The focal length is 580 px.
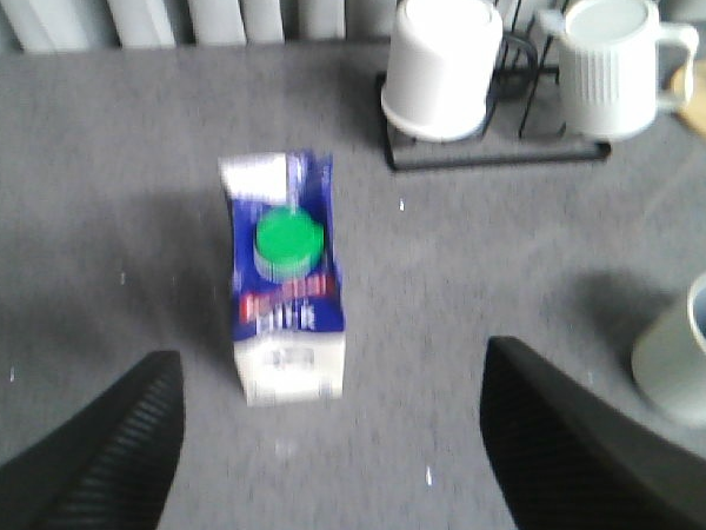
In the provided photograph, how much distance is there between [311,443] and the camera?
0.45 metres

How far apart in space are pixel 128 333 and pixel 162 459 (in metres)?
0.41

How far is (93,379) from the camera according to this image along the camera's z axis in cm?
46.0

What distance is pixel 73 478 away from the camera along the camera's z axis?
72 millimetres

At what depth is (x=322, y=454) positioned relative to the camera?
44.2 cm

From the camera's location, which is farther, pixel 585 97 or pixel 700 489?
pixel 585 97

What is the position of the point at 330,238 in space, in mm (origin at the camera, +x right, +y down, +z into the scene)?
(-12, -14, 312)

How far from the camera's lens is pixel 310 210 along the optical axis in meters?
0.32

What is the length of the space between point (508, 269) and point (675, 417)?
0.569ft

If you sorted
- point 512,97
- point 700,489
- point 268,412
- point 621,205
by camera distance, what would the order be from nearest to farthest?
point 700,489 < point 268,412 < point 621,205 < point 512,97

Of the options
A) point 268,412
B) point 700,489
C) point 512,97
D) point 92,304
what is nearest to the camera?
point 700,489

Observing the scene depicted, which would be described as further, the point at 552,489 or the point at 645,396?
the point at 645,396

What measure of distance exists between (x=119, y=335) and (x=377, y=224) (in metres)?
0.25

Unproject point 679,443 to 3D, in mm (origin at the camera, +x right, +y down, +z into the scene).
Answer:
(251, 137, 457)

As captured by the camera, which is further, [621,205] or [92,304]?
[621,205]

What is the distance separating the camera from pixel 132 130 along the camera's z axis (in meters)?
0.59

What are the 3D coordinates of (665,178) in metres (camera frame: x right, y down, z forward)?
(0.322, -0.090, 0.597)

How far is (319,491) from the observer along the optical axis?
0.43m

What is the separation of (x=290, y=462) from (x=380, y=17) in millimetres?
511

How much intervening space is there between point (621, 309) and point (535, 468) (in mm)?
475

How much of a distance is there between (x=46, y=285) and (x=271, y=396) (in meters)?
0.22

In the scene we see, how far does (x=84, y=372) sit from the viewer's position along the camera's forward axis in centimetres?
46.2

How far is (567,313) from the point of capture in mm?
514
